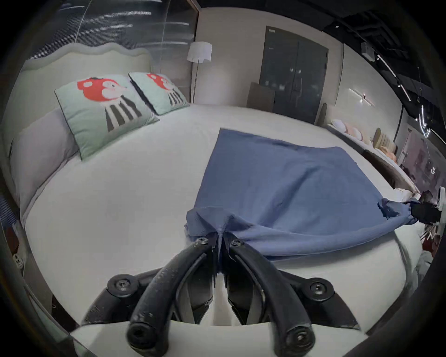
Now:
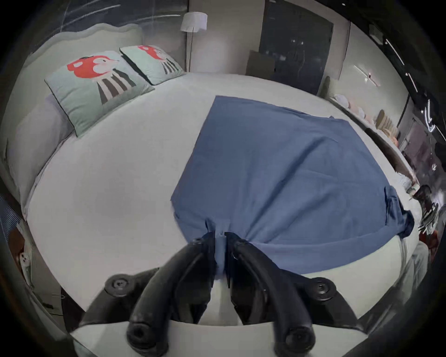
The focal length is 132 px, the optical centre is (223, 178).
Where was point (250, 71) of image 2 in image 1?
[251, 103]
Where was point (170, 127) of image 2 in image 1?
[174, 165]
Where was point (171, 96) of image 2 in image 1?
[175, 129]
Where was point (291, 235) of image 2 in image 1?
hidden
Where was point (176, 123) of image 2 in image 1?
[180, 161]
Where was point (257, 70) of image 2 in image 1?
[257, 102]
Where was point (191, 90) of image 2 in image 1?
[195, 125]
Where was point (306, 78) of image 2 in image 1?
[304, 107]
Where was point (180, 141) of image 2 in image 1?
[184, 180]
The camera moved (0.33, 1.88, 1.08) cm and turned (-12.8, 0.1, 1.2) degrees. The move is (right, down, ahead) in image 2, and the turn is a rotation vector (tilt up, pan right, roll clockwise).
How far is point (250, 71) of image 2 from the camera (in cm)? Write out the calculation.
Match in image 1: (251, 103)
Lens distortion: too large to triangulate
Depth ≈ 138.0 cm
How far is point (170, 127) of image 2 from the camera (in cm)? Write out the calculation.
Match in image 1: (174, 165)
Lens distortion: too large to triangulate
Depth ≈ 24.5 cm
